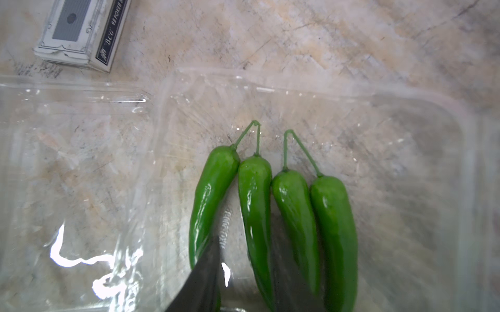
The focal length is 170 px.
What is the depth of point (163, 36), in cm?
16.0
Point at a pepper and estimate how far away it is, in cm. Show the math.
Pixel: (254, 171)
Endpoints: (242, 217), (270, 216)
Span in the image = sqrt((270 - 242)^2 + (217 - 216)^2) = 28 px
True span: about 1.6 cm
Depth = focal length * true span / span in the image = 170 * 1.6 / 28 = 9.7 cm
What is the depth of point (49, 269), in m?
0.15
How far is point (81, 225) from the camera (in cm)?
14.7
